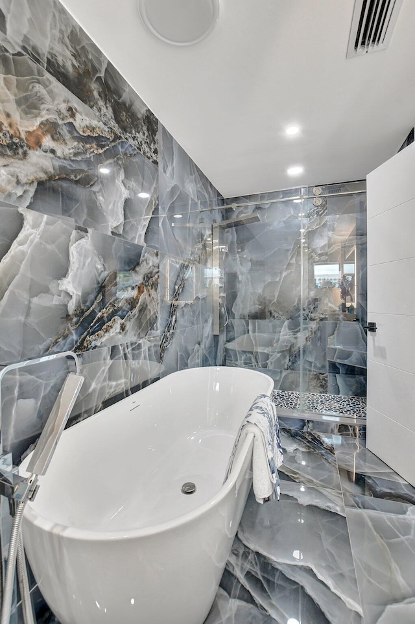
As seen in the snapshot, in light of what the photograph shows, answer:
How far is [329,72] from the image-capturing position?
1.71 m

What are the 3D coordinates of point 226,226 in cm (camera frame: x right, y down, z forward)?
(23, -103, 347)

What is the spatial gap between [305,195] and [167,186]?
1.67 metres

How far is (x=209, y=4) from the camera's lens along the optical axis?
129 centimetres

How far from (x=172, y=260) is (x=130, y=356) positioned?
92 centimetres

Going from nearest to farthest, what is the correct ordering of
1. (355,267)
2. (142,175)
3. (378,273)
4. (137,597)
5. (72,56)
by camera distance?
1. (137,597)
2. (72,56)
3. (142,175)
4. (378,273)
5. (355,267)

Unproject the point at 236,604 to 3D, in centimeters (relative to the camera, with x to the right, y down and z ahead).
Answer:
(12, 120, 119)

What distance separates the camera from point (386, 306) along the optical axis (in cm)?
221

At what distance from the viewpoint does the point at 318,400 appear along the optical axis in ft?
10.7

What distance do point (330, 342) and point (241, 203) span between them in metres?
2.03

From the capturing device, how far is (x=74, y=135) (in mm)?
1380

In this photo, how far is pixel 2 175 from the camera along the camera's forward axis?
41.2 inches

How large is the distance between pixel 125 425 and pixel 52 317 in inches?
28.6

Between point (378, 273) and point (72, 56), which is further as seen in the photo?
point (378, 273)

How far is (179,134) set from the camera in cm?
235

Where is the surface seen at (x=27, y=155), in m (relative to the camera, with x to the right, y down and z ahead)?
(-0.71, -0.62, 1.14)

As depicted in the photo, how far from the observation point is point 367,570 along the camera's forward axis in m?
1.33

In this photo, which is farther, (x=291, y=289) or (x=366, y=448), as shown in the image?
(x=291, y=289)

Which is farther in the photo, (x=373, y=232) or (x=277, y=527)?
(x=373, y=232)

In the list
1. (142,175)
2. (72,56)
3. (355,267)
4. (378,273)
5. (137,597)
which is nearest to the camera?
(137,597)

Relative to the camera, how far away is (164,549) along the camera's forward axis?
0.77m

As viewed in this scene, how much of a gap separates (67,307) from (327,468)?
2080 millimetres

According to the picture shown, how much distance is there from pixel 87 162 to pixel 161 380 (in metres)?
1.44
